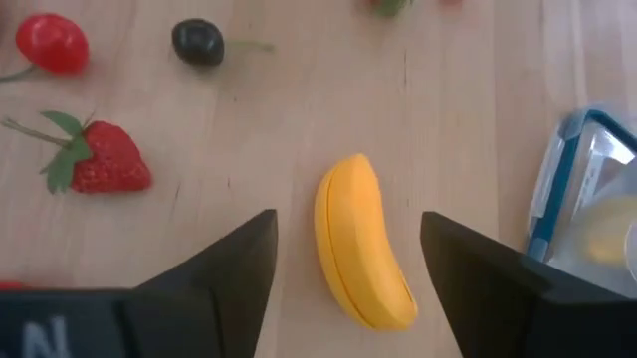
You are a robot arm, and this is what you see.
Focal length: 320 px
Tell the distance of the fingers tips to the banana @ x=360, y=244. No need to be exact.
Answer: 5 centimeters.
